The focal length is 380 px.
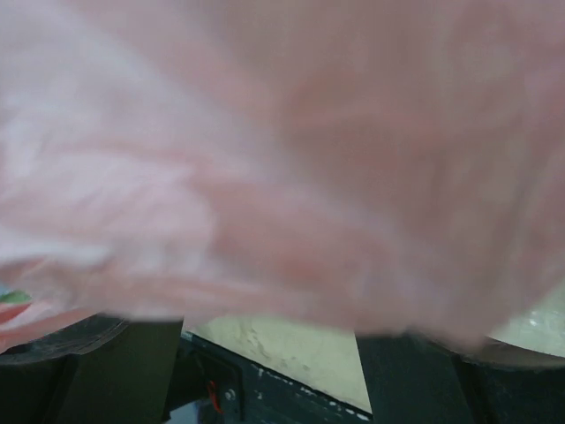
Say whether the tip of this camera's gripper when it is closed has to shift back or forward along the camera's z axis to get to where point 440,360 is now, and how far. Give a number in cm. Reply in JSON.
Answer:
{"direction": "back", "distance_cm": 7.8}

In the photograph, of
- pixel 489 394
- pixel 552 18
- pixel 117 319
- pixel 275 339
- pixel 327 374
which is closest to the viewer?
pixel 489 394

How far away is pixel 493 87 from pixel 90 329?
0.211 m

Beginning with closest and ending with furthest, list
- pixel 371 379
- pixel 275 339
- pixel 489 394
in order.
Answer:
pixel 489 394
pixel 371 379
pixel 275 339

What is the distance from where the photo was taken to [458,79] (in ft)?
0.655

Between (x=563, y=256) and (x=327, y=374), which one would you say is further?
(x=327, y=374)

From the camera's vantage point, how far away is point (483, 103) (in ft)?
0.658

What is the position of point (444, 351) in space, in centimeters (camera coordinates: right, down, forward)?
(3.1, 2.7, 7.4)

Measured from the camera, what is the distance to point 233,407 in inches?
18.94

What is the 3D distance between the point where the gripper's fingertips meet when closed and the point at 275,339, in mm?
291

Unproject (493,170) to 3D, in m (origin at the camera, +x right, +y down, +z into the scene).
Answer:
(0.111, -0.022, 0.204)

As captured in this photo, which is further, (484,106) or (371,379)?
(484,106)

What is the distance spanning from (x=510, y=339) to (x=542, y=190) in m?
0.095

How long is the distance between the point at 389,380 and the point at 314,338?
11.23 inches

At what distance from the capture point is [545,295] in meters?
0.219

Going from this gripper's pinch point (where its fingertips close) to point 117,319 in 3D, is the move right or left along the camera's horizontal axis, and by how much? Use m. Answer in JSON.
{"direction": "left", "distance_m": 0.035}

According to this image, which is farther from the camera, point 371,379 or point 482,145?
point 482,145

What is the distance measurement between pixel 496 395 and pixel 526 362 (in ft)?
0.062

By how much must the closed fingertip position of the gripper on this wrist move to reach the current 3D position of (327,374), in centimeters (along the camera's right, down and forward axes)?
(5.0, 12.5, 21.4)

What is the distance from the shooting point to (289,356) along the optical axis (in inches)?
15.86

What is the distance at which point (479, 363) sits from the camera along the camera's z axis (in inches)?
2.46

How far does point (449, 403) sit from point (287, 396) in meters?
0.376

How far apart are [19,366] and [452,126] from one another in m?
0.207

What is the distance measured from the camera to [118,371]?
0.081 meters

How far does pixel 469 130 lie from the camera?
20.2cm

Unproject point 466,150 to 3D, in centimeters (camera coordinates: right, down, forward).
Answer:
(9.6, -3.2, 20.4)

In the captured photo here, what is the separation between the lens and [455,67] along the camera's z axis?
0.199 m
